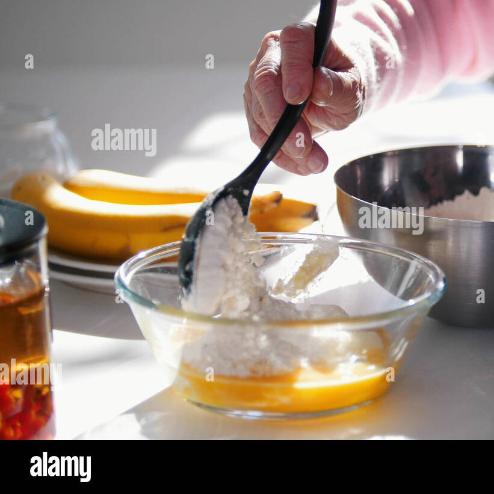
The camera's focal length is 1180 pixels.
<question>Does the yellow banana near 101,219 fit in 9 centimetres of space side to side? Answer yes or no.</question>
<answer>Yes</answer>
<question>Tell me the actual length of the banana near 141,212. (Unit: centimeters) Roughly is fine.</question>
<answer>Roughly 23 centimetres</answer>
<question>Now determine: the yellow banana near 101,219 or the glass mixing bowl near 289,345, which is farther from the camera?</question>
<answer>The yellow banana</answer>
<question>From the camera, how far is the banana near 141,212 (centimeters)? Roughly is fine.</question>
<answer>Roughly 87 centimetres</answer>
